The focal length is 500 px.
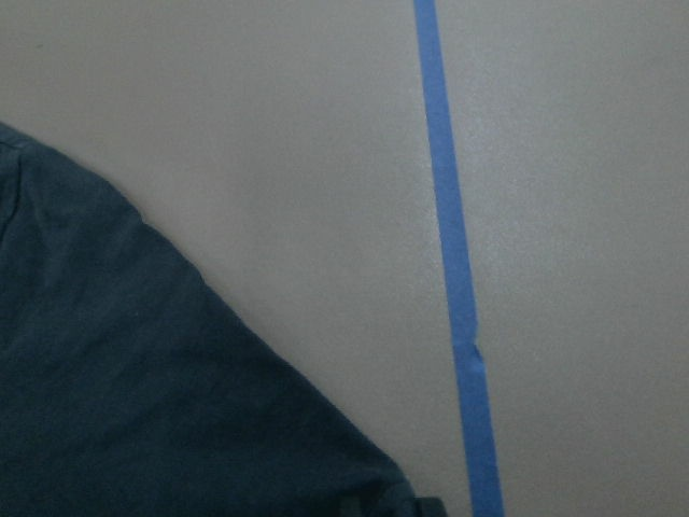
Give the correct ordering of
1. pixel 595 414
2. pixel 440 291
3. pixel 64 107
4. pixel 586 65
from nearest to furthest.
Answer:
pixel 595 414, pixel 440 291, pixel 586 65, pixel 64 107

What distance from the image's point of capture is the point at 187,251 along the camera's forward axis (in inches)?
8.52

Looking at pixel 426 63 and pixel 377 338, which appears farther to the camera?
pixel 426 63

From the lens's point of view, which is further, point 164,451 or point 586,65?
point 586,65

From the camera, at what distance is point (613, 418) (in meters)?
0.163

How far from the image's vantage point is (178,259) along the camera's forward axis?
21.4 centimetres

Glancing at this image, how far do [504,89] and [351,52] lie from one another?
7.5cm

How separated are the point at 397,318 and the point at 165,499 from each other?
0.343 feet

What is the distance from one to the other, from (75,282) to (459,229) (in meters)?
0.166

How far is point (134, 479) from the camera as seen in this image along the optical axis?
180mm

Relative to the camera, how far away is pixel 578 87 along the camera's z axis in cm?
21.1

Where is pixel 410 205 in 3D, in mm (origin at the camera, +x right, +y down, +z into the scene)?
(27, -21, 205)

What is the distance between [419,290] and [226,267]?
0.081 metres

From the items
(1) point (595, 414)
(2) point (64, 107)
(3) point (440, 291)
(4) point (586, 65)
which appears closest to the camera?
(1) point (595, 414)

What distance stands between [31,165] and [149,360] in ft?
0.377

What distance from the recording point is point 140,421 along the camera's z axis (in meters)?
0.190

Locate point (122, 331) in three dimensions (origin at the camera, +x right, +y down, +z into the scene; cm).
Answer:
(-9.3, 3.1, 20.6)

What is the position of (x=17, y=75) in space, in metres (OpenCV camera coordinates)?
(-0.185, -0.102, 0.279)

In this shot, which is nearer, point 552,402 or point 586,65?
point 552,402

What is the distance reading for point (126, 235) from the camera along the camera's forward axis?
0.223m

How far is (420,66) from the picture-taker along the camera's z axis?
9.07 inches

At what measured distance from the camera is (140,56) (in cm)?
26.7

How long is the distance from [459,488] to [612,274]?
0.305 feet
